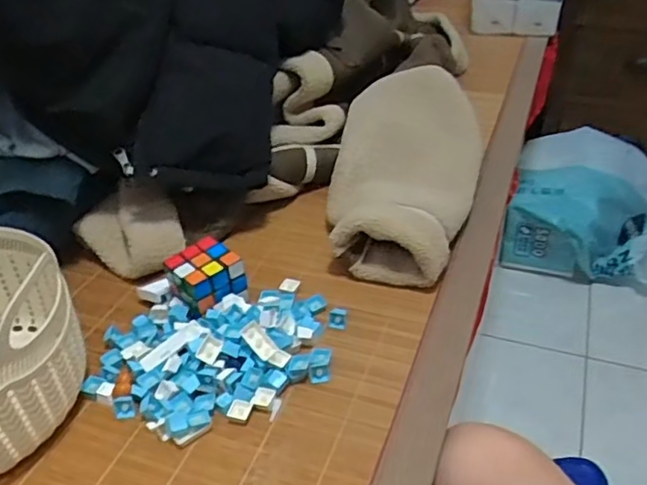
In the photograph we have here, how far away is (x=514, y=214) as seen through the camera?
4.183ft

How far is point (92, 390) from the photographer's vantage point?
1.860 ft

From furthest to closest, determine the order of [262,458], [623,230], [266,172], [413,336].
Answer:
[623,230]
[266,172]
[413,336]
[262,458]

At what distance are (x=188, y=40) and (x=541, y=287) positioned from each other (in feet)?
3.095

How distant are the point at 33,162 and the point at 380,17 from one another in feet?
2.045

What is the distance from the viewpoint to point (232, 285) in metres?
0.627

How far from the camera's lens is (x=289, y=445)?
511 mm

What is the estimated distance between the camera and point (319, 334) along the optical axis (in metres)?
0.603

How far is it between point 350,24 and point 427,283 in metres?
0.513

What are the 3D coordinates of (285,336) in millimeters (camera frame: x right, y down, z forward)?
(-36, 91, 582)

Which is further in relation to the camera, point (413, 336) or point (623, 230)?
point (623, 230)

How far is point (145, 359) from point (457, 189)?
420 mm

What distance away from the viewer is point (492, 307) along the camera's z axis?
126.8 cm

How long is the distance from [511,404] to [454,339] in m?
0.566

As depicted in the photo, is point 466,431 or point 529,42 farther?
point 529,42

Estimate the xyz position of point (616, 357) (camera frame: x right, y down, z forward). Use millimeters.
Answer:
(584, 230, 1155)

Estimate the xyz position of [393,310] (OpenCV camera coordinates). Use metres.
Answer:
(0.075, 0.073, 0.633)

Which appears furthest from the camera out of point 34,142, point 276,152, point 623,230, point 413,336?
point 623,230

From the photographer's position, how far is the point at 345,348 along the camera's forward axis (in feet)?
1.946

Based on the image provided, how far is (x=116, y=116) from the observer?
2.194 feet

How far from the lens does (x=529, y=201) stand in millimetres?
1269

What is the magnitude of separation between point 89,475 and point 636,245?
1255 mm

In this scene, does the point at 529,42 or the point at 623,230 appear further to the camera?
the point at 623,230
